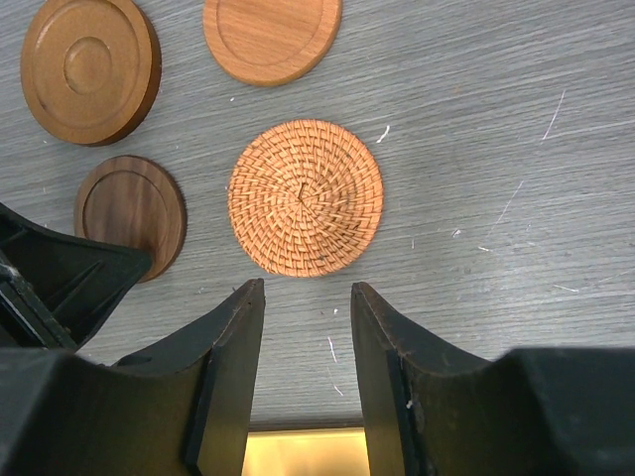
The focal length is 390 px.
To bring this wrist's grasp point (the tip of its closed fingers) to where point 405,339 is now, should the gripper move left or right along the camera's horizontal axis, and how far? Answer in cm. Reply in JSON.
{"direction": "right", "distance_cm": 2.3}

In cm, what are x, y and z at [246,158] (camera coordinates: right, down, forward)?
(-4.2, -5.4, 24.8)

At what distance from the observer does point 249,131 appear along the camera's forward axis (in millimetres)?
253

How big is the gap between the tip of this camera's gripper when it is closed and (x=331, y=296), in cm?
9.8

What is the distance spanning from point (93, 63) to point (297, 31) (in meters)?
0.148

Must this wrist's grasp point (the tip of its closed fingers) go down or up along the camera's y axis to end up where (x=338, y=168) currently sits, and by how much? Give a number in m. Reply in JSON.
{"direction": "up", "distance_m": 0.062}

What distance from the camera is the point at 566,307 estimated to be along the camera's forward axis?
0.215 m

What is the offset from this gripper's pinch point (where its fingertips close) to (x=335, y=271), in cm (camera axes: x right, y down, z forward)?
(1.7, 0.0, 9.4)

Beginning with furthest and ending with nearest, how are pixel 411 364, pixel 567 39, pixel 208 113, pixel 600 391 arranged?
pixel 208 113 > pixel 567 39 > pixel 411 364 > pixel 600 391

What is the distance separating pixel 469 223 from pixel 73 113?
27.6 centimetres

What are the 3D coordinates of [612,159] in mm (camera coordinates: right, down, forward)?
(161, -45, 206)

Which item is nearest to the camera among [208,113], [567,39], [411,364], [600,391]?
[600,391]

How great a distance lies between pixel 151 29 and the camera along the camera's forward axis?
0.854 ft

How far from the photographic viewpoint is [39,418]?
33 millimetres

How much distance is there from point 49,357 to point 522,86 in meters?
0.249

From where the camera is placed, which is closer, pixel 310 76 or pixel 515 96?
pixel 515 96

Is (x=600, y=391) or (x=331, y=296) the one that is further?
(x=331, y=296)

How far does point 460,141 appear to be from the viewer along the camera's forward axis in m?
0.224

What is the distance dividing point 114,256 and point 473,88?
232mm

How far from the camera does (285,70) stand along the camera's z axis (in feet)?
0.782

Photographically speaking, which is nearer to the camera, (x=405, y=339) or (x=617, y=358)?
(x=617, y=358)

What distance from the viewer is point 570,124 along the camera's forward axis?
21.0cm

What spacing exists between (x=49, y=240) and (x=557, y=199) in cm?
27.1

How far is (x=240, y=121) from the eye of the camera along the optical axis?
0.835 feet

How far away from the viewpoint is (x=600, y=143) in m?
0.207

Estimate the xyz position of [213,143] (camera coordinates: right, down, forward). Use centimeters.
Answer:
(-6.6, -6.6, 26.0)
